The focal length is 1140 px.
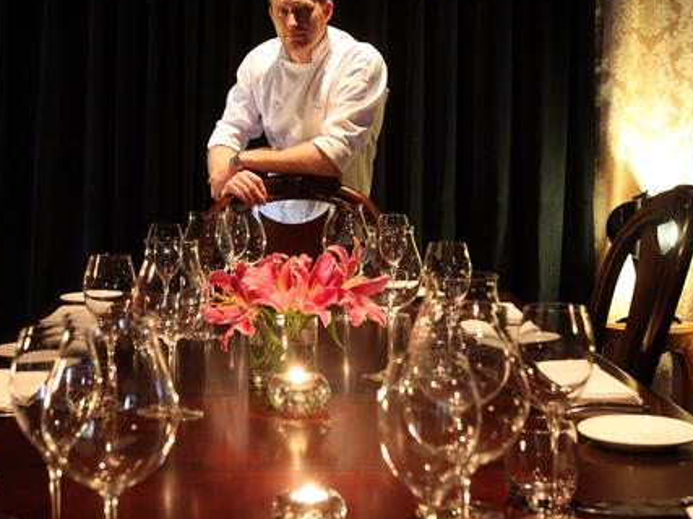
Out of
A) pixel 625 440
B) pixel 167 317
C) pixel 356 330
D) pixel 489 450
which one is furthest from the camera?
pixel 356 330

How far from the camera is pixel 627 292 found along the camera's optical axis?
3991mm

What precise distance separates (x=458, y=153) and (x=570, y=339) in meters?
2.88

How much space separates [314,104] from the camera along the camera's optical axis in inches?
149

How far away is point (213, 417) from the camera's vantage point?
1.43 metres

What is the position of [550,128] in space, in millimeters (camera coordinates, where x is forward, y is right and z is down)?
(4025, 716, -459)

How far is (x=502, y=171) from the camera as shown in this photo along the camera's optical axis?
13.2ft

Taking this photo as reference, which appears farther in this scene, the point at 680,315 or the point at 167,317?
the point at 680,315

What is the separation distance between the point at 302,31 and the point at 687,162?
1.38 metres

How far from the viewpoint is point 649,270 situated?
2138 millimetres

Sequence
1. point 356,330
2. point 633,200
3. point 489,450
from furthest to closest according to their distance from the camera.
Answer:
point 633,200
point 356,330
point 489,450

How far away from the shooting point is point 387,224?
2.13 meters

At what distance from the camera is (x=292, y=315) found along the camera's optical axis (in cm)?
150

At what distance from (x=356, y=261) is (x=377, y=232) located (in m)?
0.61

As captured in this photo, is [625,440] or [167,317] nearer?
[625,440]

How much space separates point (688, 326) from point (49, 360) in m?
2.95

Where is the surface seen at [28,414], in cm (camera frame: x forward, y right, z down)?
(89, -25, 12)

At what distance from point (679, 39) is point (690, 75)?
0.42 ft

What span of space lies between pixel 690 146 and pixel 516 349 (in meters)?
2.97

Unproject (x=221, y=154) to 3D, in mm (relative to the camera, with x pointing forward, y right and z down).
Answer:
(3635, -401, -336)

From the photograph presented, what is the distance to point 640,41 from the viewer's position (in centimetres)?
399

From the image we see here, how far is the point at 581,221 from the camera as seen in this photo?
159 inches

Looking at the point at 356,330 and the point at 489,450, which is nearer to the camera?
the point at 489,450
